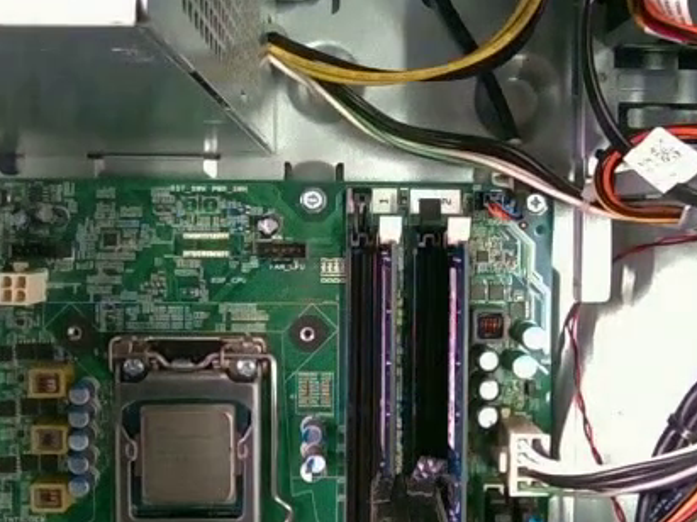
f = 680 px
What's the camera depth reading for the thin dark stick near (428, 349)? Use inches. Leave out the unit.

8.3

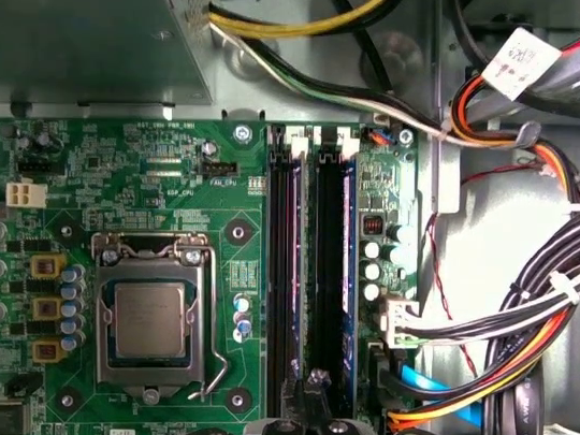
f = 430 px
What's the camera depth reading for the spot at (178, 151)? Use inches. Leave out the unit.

7.4

